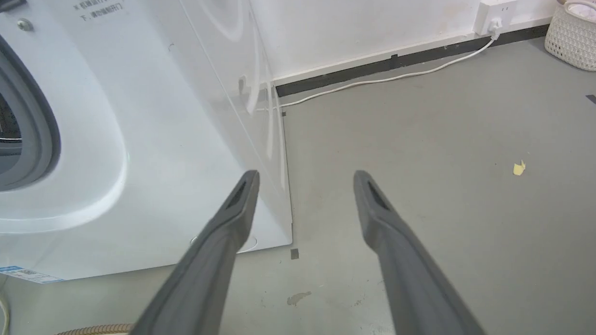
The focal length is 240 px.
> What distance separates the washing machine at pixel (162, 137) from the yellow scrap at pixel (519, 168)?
~662 millimeters
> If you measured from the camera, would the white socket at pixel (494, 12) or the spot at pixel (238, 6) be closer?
the spot at pixel (238, 6)
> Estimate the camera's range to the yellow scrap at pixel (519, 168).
~490 millimeters
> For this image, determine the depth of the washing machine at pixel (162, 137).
~221 millimeters
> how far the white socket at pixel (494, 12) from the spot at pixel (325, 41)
~486 millimeters
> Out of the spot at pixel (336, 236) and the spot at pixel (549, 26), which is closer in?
the spot at pixel (336, 236)
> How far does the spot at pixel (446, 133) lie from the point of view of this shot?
~582 millimeters
